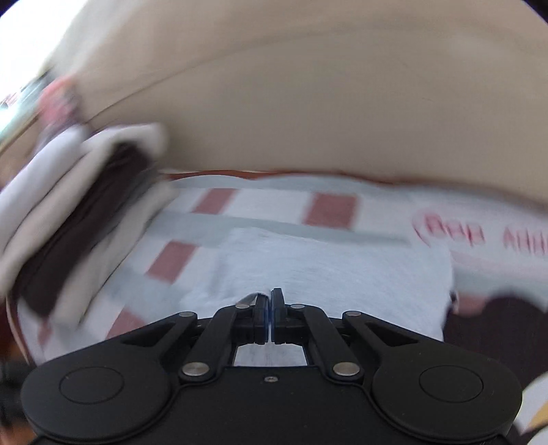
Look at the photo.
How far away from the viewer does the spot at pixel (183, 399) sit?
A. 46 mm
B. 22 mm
A.
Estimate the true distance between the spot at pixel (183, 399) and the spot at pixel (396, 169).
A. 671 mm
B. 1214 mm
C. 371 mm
C.
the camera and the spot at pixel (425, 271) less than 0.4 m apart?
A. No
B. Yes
B.
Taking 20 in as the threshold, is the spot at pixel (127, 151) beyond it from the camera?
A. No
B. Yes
A.
